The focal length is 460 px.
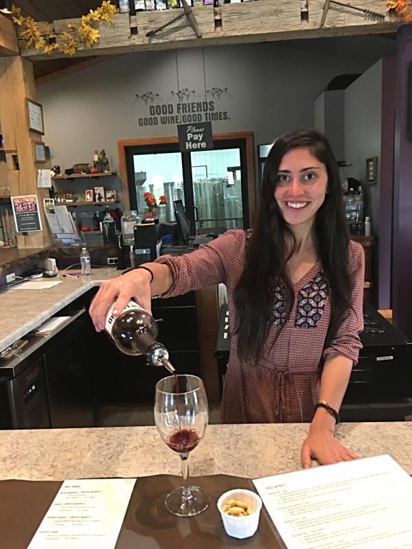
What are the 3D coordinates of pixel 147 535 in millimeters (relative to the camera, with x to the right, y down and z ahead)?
(-96, 431, 763)

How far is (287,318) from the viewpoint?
4.70ft

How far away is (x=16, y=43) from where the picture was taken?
10.9ft

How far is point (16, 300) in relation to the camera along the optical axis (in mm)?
2645

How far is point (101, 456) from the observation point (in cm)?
103

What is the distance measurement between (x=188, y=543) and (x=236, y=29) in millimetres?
3269

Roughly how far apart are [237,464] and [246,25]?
3.08 metres

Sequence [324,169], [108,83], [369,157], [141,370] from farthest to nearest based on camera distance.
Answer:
1. [108,83]
2. [369,157]
3. [141,370]
4. [324,169]

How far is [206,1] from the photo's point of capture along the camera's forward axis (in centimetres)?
318

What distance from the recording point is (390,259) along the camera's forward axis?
4371mm

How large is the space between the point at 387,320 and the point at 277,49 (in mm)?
5357

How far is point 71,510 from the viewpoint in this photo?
0.84m

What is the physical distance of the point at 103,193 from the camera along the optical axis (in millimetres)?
6906

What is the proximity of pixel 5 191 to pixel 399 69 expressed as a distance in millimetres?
4567

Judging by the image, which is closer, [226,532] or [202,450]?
[226,532]

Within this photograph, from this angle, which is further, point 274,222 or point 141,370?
point 141,370

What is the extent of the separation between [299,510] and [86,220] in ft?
22.3

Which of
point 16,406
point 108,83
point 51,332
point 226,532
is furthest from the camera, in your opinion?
point 108,83

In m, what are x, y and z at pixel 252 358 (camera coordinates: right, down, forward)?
(0.15, 0.27, 1.48)

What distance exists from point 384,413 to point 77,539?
5.82 feet

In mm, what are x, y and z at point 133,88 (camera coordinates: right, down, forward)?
(-1081, -2773, 6906)

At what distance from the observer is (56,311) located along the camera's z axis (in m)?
2.54

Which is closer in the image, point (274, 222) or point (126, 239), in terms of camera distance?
point (274, 222)
